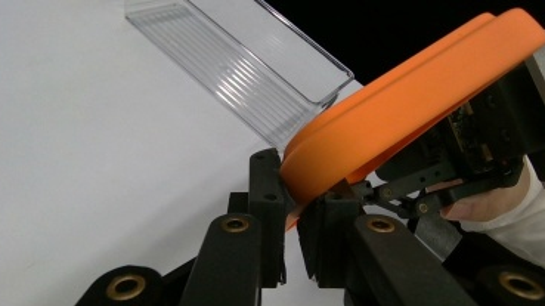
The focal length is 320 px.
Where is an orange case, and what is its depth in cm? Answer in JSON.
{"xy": [362, 130], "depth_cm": 8.3}
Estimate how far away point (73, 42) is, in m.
0.323
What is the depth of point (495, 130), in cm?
17.0
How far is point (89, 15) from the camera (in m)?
0.355
